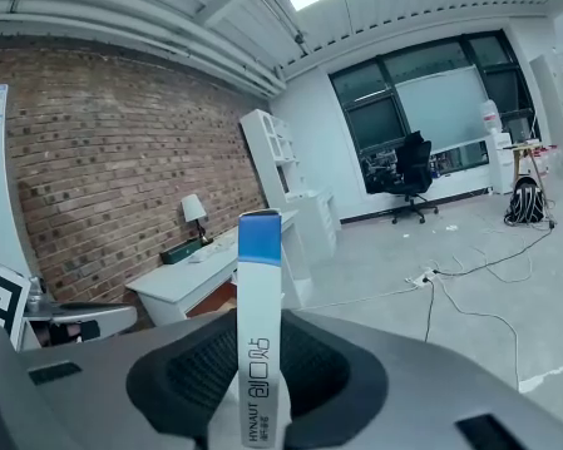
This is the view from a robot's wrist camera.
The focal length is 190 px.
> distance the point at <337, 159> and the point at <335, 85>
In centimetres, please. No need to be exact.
About 144 cm
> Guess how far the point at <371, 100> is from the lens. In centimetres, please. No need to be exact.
About 287 cm
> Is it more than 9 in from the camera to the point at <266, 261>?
No
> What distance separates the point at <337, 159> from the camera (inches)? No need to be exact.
About 123 in
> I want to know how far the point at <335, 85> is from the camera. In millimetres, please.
About 2981 mm
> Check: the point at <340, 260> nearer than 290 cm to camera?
Yes
